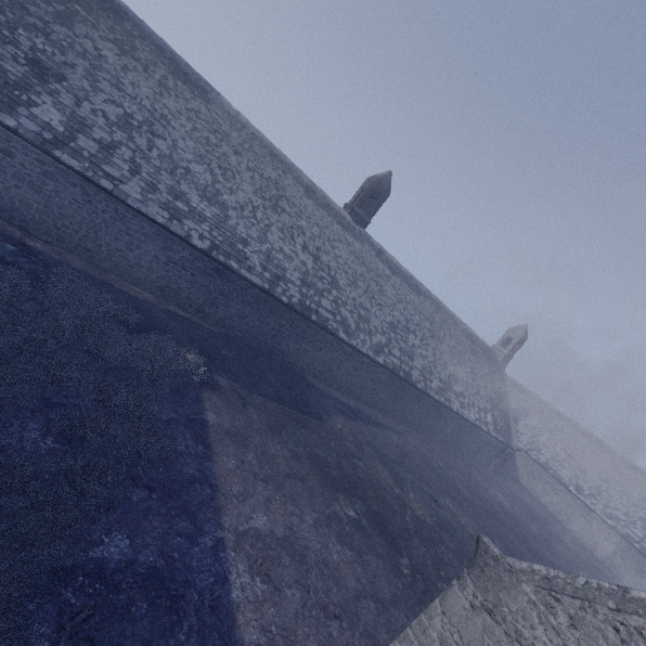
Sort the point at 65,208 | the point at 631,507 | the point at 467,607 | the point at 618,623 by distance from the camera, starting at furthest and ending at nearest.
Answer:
the point at 631,507 → the point at 65,208 → the point at 467,607 → the point at 618,623

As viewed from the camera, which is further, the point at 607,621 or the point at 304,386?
the point at 304,386

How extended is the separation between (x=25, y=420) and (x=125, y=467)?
196 centimetres

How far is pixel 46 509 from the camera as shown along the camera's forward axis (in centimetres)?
498

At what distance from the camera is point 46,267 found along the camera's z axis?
11.0 meters

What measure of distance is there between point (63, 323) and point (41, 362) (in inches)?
71.5

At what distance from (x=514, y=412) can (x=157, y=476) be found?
47077 millimetres

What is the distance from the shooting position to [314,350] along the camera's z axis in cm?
1919

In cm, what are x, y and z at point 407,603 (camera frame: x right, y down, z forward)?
(217, 724, 919)

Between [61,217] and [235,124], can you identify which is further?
[235,124]

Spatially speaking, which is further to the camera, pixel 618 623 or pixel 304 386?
pixel 304 386

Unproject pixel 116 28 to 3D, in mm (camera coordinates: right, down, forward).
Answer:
(-8793, -12545, 14309)

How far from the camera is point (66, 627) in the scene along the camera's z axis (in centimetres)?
440

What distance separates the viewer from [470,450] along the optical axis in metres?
30.0

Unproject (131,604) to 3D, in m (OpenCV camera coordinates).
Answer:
(-2.78, 4.07, 5.08)

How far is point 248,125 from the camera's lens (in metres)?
18.7

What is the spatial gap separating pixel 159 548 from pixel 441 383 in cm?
2315

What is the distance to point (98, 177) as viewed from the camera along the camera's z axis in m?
12.1

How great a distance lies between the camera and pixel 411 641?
22.8ft

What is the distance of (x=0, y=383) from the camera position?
6077 mm

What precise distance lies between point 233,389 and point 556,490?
38465 mm

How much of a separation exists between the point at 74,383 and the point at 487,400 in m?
31.3

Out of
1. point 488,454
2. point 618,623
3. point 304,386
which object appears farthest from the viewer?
point 488,454
